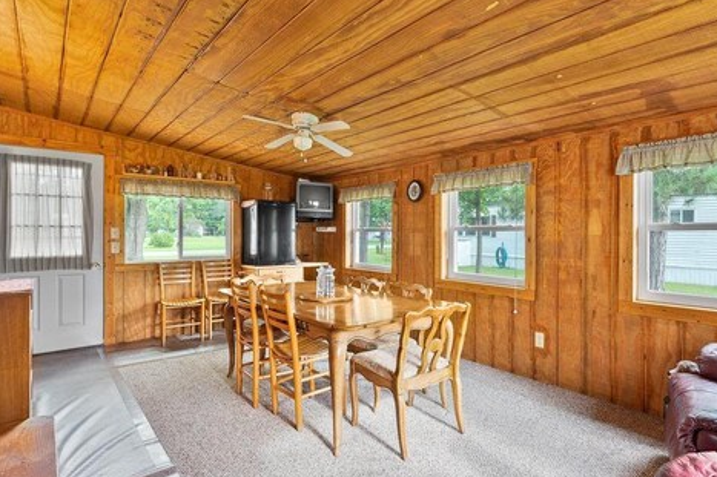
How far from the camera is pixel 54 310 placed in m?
4.63

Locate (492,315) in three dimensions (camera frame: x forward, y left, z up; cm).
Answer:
(387, -127, -72)

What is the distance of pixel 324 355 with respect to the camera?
294 cm

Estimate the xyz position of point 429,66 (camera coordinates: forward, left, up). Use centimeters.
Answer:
(230, -40, 94)

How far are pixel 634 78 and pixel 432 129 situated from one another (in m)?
1.54

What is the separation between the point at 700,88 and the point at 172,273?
206 inches

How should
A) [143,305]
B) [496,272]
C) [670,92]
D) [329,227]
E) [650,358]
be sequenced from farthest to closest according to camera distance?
[329,227] > [143,305] > [496,272] > [650,358] > [670,92]

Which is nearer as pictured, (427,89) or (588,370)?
(427,89)

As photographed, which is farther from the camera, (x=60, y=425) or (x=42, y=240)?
(x=42, y=240)

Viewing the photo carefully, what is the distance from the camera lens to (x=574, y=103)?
263 centimetres

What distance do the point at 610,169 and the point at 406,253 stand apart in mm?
2352

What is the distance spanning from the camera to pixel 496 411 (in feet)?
9.52

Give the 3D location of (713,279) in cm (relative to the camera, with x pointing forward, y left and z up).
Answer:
(261, -235, -27)

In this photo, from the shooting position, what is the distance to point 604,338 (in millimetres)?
3029

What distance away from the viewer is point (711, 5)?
5.02 ft

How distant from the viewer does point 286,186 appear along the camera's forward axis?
6.06 metres

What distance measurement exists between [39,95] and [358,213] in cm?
347

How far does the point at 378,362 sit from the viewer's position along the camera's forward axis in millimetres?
2582

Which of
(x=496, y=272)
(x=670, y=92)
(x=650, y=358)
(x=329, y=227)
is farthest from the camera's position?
(x=329, y=227)

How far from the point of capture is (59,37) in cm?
252

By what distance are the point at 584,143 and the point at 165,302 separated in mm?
4557

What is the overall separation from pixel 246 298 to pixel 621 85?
9.22 ft

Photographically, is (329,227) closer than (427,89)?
No
